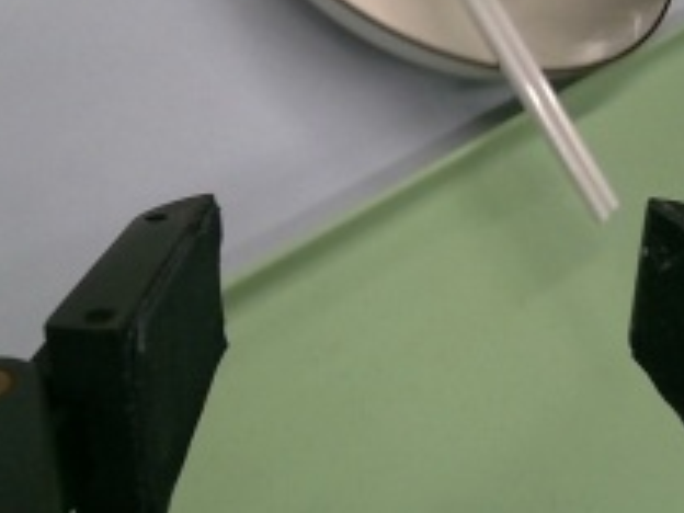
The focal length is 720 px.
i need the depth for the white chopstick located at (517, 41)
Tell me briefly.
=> 21.4 cm or so.
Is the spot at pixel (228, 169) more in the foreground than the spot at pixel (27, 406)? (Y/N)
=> N
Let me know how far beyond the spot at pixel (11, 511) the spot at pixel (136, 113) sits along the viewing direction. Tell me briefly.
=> The gap is 15.5 cm.
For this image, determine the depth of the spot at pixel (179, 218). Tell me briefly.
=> Estimated at 9.7 cm.
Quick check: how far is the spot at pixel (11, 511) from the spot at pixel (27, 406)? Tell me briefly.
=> That's roughly 1.4 cm.
